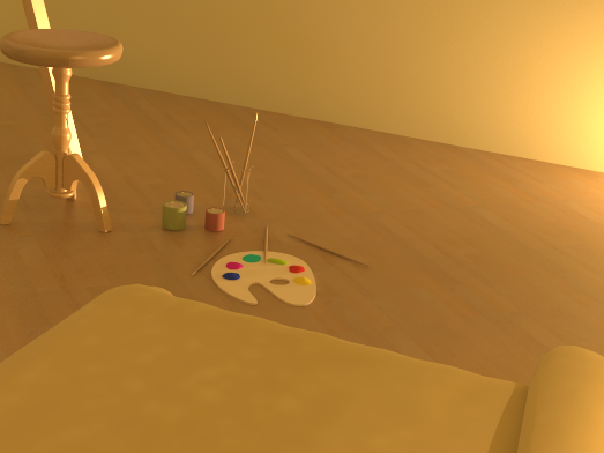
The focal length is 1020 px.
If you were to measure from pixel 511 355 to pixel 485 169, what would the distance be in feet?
5.33

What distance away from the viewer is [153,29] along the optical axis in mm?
4716

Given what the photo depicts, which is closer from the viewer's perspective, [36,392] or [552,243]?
[36,392]

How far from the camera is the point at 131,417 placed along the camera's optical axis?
4.34ft

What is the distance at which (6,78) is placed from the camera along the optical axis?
4771 mm

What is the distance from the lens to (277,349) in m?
1.54

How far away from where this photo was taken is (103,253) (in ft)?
9.56

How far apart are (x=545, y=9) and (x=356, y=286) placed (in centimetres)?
178

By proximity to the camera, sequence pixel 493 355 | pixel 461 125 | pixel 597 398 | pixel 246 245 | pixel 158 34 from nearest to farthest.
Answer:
1. pixel 597 398
2. pixel 493 355
3. pixel 246 245
4. pixel 461 125
5. pixel 158 34

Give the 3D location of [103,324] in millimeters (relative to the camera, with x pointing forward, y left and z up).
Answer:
(1564, 304, -149)

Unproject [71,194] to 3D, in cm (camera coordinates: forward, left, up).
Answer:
(311, 70, 10)

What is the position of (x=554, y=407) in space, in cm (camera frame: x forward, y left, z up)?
(133, -33, -23)

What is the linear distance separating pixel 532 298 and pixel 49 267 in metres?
1.35

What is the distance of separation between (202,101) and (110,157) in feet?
3.32

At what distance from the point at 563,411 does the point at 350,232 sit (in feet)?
6.44

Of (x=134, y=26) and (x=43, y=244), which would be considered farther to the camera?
(x=134, y=26)

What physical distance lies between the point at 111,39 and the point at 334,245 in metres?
0.91

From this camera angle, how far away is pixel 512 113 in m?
4.24

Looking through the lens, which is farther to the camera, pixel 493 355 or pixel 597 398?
pixel 493 355

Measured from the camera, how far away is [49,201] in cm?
327

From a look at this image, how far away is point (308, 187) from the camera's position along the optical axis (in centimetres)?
364

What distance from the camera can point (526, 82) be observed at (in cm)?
418

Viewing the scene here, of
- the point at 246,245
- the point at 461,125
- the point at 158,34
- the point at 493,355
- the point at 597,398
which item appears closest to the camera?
the point at 597,398
